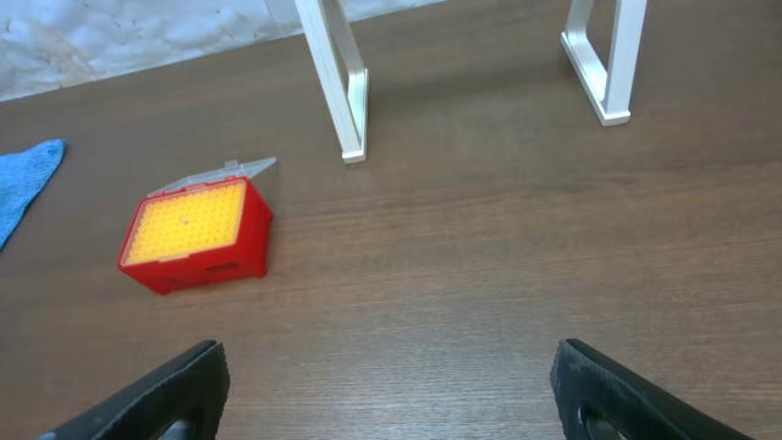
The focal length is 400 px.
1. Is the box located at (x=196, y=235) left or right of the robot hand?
Left.
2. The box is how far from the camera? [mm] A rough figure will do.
372 millimeters.
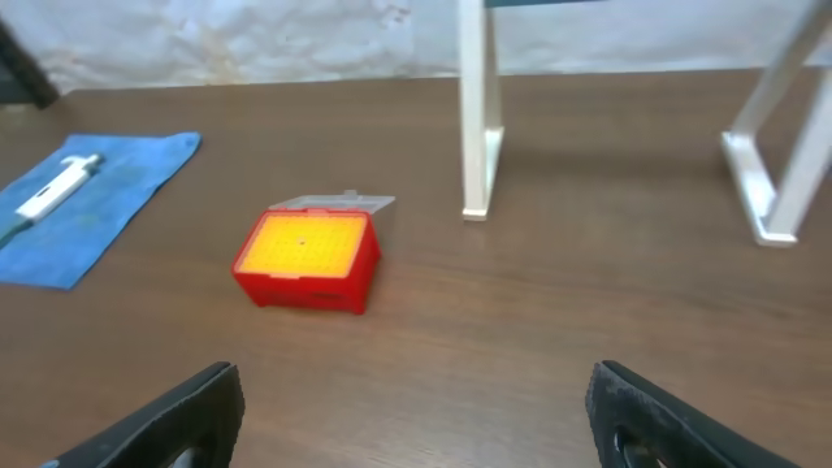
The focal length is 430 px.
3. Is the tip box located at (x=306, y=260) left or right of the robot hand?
Left.
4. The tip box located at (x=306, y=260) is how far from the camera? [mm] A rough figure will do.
400 millimeters.
